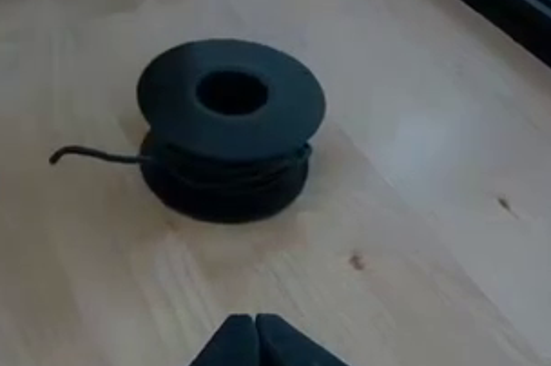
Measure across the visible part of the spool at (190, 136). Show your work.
Physical span ≈ 7.2 cm
Edges: (165, 204), (229, 38)
Span in the image = sqrt((229 - 165)^2 + (204 - 38)^2) = 178 px
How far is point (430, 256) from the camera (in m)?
0.209
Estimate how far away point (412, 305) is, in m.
0.195
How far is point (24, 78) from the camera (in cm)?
26.6
